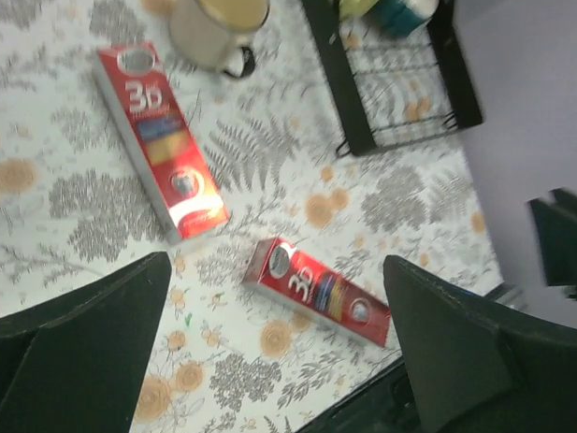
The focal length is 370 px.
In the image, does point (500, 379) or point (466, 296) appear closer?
point (500, 379)

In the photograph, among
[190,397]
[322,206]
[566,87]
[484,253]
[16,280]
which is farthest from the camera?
[484,253]

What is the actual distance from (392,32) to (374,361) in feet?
1.651

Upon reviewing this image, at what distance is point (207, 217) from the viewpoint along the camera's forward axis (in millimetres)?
364

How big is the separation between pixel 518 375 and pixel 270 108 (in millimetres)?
448

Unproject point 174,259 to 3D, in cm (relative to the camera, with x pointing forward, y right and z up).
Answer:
(37.9, -11.9, -4.5)

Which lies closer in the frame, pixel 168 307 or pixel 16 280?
pixel 16 280

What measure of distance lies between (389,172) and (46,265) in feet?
1.542

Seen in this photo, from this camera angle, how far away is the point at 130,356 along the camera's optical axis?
0.367ft

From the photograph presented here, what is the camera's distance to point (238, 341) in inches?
15.81

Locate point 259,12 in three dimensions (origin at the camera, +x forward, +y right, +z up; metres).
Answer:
(0.388, -0.031, 0.217)

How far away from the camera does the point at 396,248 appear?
1.836ft

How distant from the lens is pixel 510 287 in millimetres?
714

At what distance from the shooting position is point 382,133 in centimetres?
57.6

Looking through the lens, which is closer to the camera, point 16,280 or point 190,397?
point 16,280

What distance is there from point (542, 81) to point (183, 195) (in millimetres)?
613

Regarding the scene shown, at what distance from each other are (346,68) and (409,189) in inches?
8.95

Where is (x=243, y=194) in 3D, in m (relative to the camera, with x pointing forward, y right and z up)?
(0.435, -0.053, 0.026)

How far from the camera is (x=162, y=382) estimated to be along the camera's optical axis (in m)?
0.353

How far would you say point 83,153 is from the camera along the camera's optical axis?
349 mm

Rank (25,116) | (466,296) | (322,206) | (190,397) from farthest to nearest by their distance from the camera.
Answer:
(322,206)
(190,397)
(25,116)
(466,296)

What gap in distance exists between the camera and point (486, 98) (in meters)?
0.681

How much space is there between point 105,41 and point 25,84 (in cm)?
9.2
